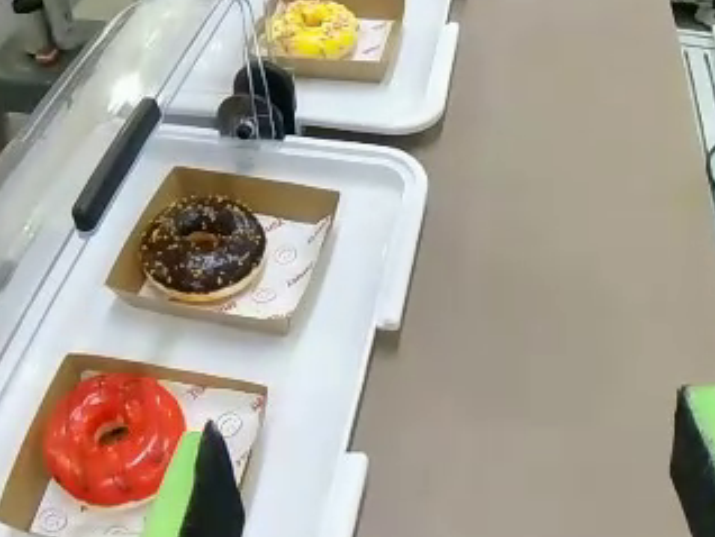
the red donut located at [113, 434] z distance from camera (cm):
48
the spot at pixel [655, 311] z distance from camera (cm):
58
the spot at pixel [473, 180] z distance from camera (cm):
67
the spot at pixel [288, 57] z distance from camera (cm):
74
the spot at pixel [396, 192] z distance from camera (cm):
64
